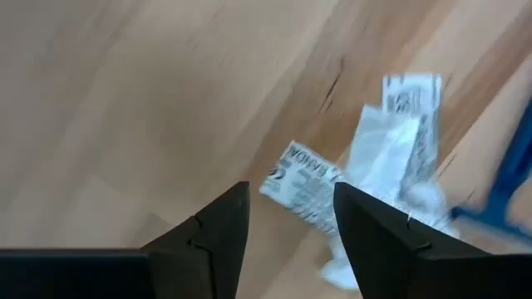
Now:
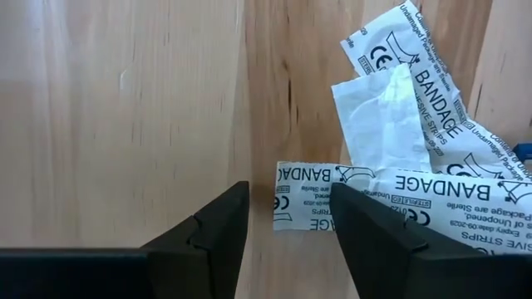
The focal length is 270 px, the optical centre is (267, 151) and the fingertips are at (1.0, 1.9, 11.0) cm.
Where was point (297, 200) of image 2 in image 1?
[290, 178]
